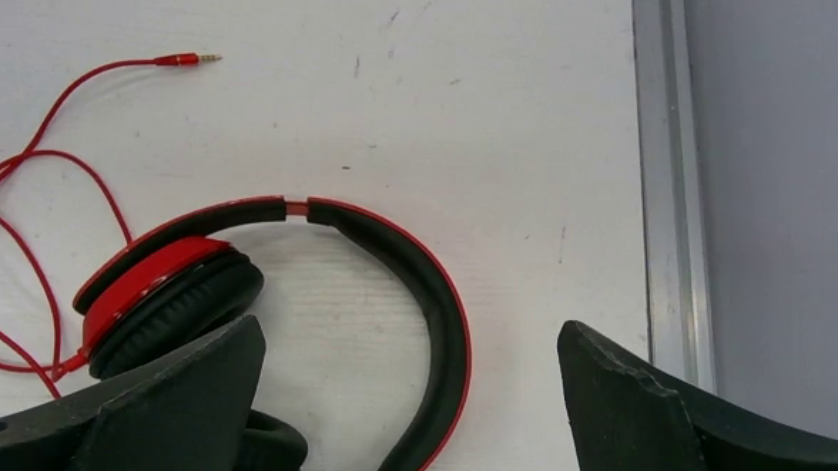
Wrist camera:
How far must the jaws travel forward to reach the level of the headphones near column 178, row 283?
6.9 cm
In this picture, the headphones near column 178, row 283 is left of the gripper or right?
left
